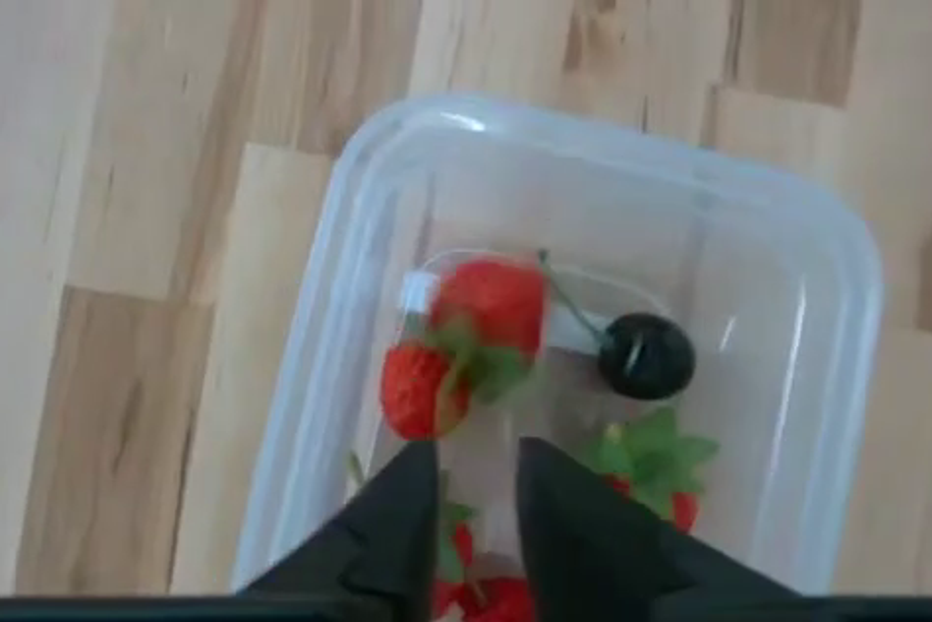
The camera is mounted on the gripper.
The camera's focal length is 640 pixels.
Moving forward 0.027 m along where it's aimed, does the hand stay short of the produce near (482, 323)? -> Yes
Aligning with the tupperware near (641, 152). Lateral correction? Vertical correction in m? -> 0.036 m to the right, 0.051 m up
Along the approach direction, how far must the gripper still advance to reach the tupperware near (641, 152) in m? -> Approx. 0.049 m
